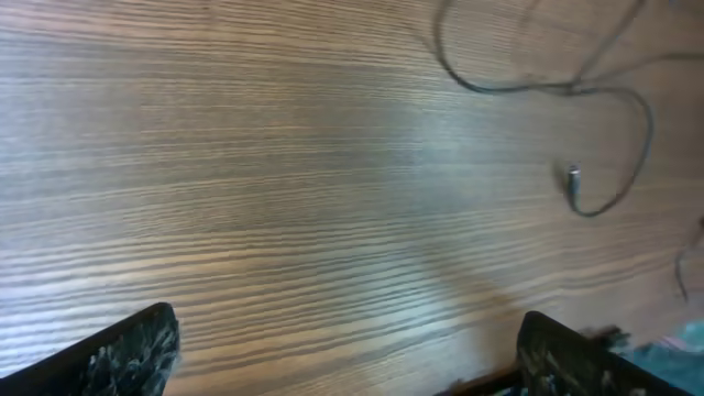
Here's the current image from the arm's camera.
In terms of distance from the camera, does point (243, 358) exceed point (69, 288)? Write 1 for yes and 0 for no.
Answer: 1
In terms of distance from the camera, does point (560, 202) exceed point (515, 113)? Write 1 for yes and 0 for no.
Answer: 1
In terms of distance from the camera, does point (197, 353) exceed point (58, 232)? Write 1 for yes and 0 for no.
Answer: 1
